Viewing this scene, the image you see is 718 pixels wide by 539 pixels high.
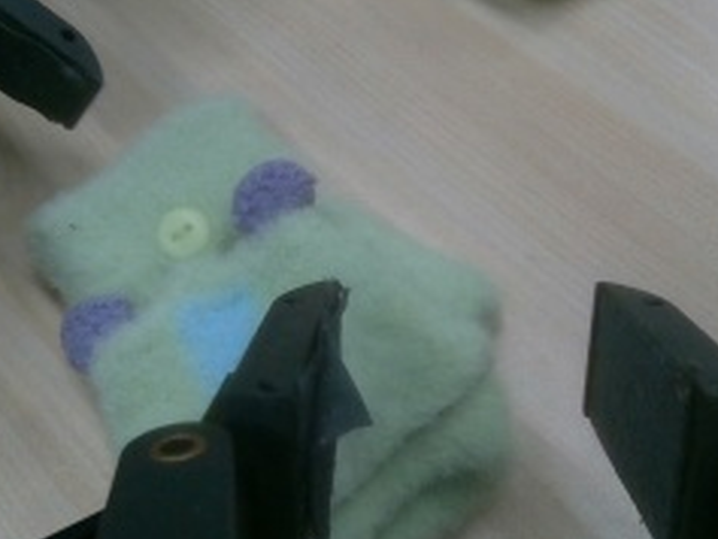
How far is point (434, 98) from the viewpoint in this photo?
0.175 meters

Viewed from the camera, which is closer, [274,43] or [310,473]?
[310,473]

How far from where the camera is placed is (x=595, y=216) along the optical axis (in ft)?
0.503

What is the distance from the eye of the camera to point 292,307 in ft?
0.305

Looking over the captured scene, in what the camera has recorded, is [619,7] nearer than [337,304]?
No

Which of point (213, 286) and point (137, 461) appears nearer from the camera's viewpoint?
point (137, 461)

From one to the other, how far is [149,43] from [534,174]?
11.7 centimetres

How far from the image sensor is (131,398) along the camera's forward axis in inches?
4.97

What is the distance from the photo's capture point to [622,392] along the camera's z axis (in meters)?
0.086

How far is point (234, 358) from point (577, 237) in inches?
3.27

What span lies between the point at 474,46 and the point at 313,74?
45mm

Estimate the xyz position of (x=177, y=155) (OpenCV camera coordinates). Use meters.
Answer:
(-0.040, -0.025, 0.149)

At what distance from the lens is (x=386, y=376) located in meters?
0.117

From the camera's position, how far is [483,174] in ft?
0.534

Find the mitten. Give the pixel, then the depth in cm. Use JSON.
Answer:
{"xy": [219, 304], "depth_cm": 13.1}

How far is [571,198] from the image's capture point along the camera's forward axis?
15.6 cm

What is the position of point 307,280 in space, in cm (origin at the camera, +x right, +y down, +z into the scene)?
(-1.0, 0.2, 12.9)

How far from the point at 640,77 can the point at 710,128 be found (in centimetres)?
2.3
